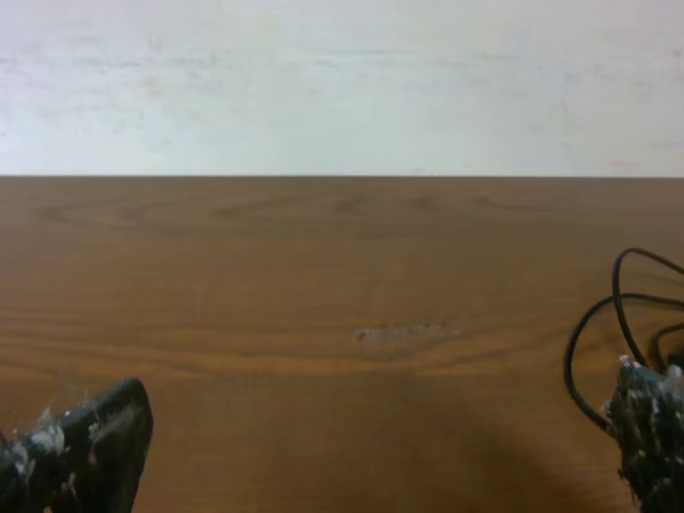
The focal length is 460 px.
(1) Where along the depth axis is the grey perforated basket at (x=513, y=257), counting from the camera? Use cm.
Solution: I can't tell, because I don't see any grey perforated basket.
